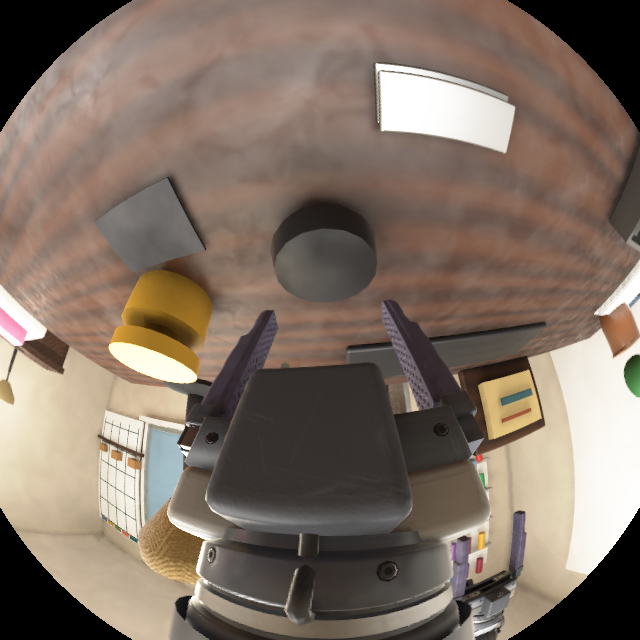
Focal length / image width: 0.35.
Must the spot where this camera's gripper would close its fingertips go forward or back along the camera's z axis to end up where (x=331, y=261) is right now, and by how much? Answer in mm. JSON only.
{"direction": "back", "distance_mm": 34}

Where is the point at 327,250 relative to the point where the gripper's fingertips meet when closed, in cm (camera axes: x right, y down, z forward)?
(-0.2, -3.7, -4.1)

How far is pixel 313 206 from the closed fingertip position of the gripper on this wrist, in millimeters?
79

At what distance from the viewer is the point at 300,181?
12.5 centimetres

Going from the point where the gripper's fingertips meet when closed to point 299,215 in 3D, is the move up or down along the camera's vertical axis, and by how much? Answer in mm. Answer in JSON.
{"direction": "up", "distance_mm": 60}

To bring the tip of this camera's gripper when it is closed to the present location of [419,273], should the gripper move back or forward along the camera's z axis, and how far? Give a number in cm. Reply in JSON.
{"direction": "forward", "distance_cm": 3.0}

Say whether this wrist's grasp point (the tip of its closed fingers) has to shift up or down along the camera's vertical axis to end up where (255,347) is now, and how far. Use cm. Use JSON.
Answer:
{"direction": "down", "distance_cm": 2.0}

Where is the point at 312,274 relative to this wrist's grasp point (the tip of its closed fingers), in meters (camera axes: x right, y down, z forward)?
(-0.011, -0.026, -0.025)

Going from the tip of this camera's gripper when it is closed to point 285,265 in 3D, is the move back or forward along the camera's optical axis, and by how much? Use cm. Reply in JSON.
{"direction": "back", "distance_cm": 2.9}

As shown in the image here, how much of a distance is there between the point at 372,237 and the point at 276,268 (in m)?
0.07

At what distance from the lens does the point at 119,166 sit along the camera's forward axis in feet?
0.28

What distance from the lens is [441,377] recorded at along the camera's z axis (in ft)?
0.27

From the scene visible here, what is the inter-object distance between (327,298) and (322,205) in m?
0.07

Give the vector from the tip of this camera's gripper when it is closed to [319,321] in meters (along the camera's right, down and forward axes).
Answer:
(-0.007, 0.006, 0.097)

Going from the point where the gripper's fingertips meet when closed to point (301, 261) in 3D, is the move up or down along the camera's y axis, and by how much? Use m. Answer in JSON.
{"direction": "up", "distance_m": 0.032}

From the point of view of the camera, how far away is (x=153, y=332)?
15.0cm

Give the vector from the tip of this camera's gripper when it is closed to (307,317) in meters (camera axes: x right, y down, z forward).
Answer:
(-0.021, 0.001, 0.089)

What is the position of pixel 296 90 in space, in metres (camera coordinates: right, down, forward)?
(-0.013, -0.123, 0.074)

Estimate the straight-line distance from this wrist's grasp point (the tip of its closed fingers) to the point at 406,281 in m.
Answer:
0.10

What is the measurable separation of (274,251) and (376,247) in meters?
0.07
